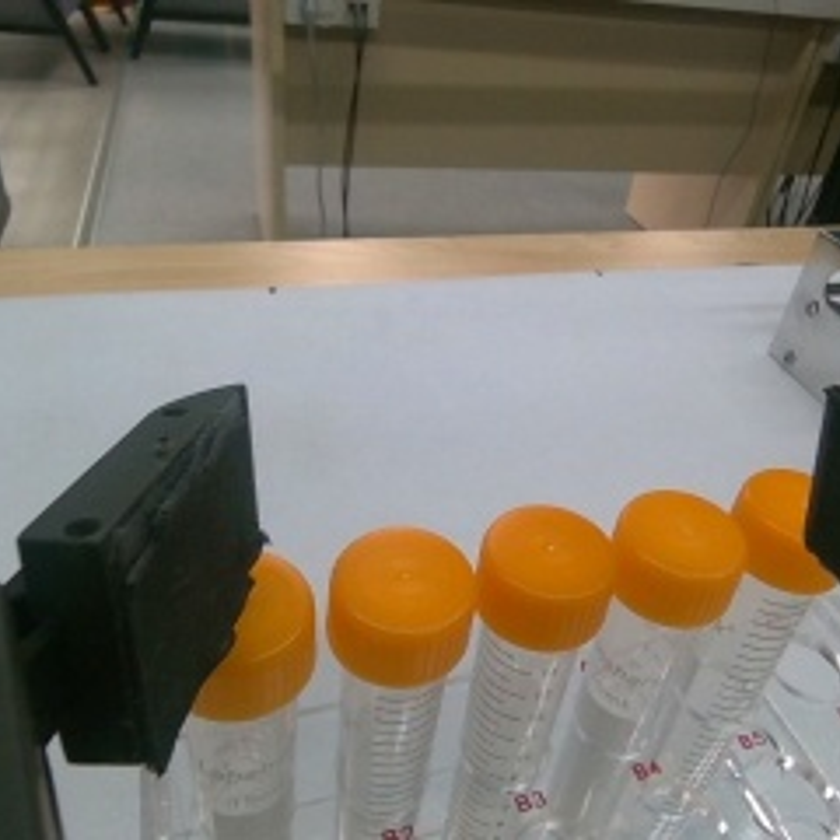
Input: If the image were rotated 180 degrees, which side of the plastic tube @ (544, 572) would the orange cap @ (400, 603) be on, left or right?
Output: right
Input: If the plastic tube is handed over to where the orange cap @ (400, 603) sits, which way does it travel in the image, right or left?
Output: left
